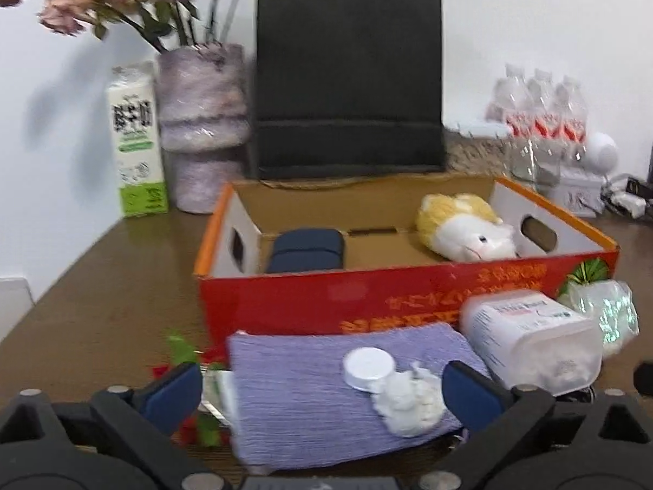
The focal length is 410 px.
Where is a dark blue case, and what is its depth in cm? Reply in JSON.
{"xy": [307, 250], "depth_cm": 36.9}
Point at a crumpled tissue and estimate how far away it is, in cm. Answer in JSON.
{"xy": [407, 399], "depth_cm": 19.5}
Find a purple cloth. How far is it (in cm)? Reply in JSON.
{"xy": [326, 391], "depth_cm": 21.3}
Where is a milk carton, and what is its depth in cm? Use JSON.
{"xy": [137, 142], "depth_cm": 53.9}
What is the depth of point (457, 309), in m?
0.27
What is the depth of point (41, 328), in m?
0.31
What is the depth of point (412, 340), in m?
0.25
